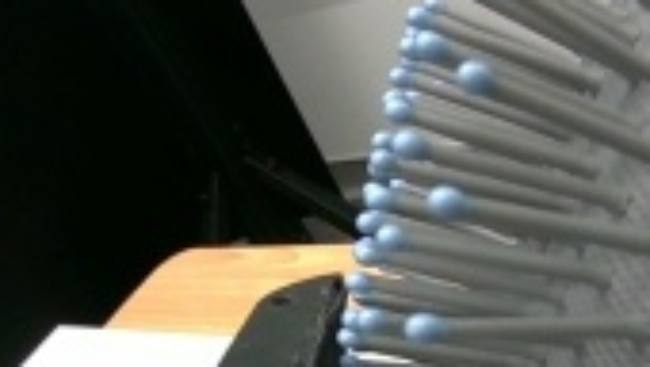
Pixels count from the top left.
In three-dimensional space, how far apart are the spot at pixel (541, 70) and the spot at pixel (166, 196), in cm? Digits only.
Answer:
150.9
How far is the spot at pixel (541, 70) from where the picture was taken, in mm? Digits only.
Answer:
78
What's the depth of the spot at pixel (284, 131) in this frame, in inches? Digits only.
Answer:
58.4
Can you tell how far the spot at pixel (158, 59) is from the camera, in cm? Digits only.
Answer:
142.0
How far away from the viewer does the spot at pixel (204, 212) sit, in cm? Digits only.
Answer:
157.8
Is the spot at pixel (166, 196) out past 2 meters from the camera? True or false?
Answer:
false
